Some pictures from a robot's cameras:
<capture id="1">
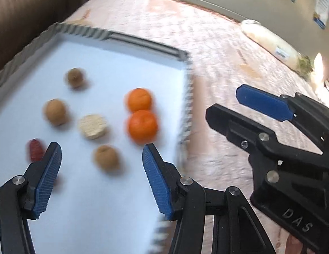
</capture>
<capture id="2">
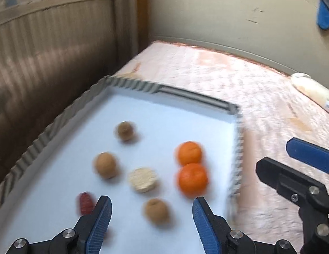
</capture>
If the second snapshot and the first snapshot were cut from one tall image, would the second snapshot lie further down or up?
Up

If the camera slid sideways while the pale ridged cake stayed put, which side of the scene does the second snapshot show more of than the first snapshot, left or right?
Left

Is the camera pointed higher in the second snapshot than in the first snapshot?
Yes

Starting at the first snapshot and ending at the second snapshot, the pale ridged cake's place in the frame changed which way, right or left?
Right

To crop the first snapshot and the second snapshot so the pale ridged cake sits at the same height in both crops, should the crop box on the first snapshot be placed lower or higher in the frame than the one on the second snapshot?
Higher

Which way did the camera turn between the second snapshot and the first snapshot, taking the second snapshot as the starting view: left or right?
Right

